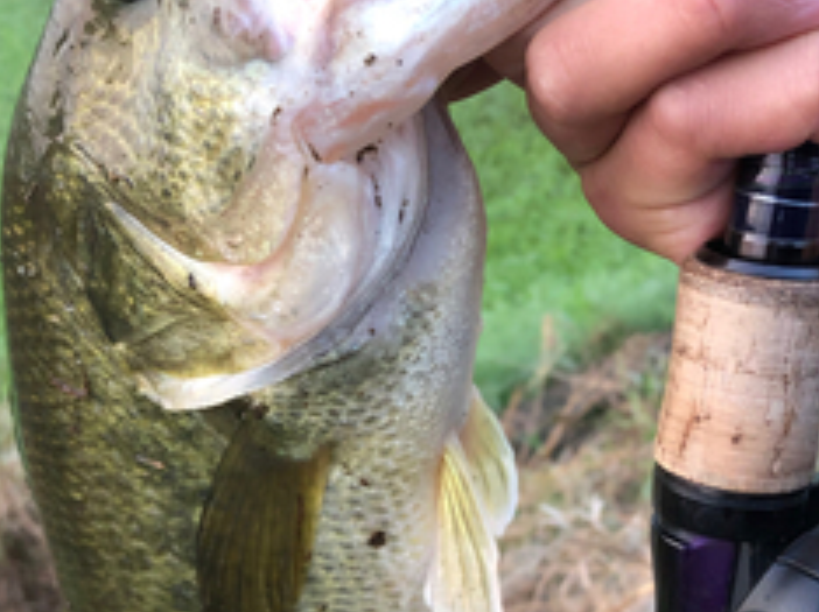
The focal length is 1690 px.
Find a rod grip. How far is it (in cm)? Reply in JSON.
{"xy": [747, 379], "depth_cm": 29.9}
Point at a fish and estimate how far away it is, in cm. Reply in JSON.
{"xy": [285, 375], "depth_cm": 33.7}
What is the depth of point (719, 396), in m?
0.302
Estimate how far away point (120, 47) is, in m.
0.313
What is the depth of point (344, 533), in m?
0.366
